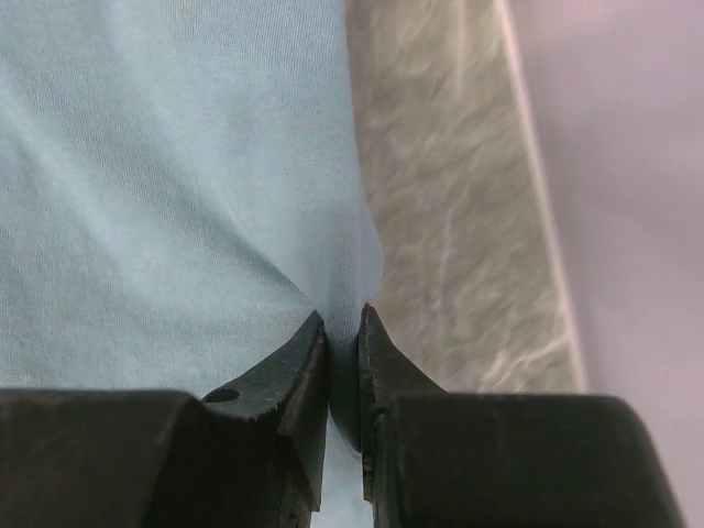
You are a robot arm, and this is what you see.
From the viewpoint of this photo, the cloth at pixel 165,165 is 166mm away.
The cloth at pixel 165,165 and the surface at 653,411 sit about 260mm from each other.
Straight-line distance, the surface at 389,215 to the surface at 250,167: 65mm.
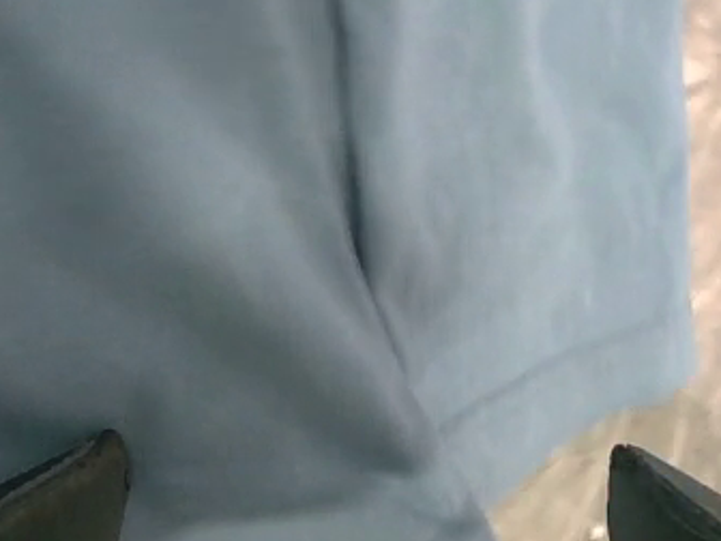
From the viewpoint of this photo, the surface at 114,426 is 152mm away.
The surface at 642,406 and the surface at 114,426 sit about 185mm from each other.
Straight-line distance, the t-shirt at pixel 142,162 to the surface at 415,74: 65mm.
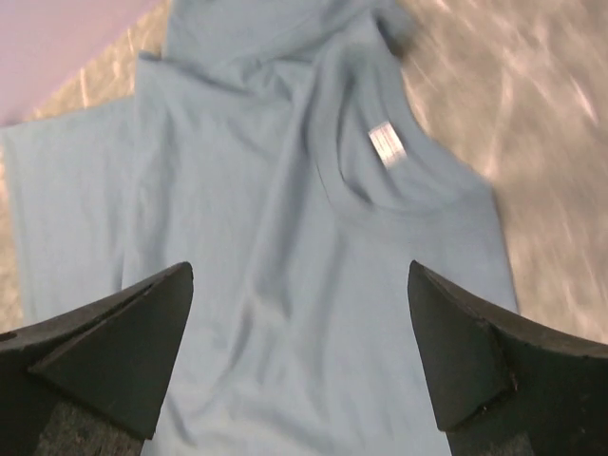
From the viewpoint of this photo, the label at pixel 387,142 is 321mm away.
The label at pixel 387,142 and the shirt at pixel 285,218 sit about 116mm from each other.
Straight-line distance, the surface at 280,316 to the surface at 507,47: 300mm.
